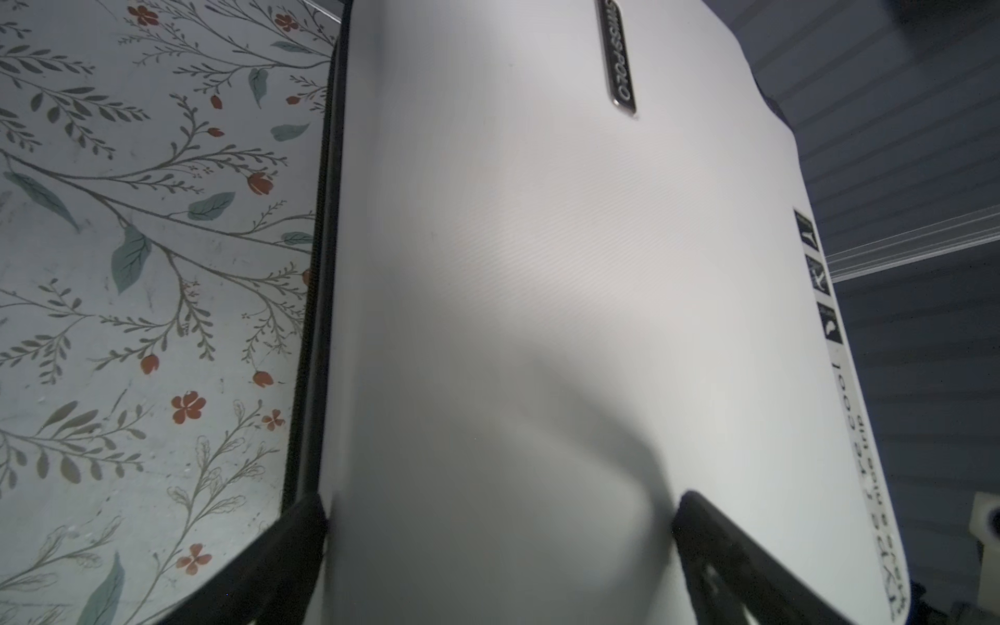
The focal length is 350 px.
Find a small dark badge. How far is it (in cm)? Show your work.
Position in the image: (828, 315)
Edge pixels: (825, 305), (834, 342)
Apparent size = √((834 − 825)² + (342 − 305)²) = 38 px
True size ≈ 2.0 cm
Depth = focal length × true size / apparent size = 350 × 2.0 / 38 = 18.4 cm
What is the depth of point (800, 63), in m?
0.363
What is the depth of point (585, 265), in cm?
10.1
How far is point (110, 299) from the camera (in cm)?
20.3
